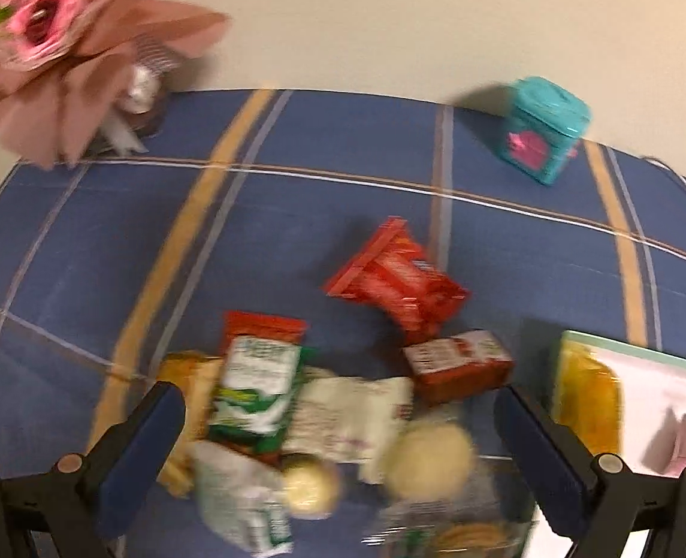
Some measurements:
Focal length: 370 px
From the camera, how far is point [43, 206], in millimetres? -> 350
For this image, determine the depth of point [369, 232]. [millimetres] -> 317
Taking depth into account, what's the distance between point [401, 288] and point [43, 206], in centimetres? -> 44.5
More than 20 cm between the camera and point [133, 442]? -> No.
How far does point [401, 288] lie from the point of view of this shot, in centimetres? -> 24.5
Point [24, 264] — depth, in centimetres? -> 30.7
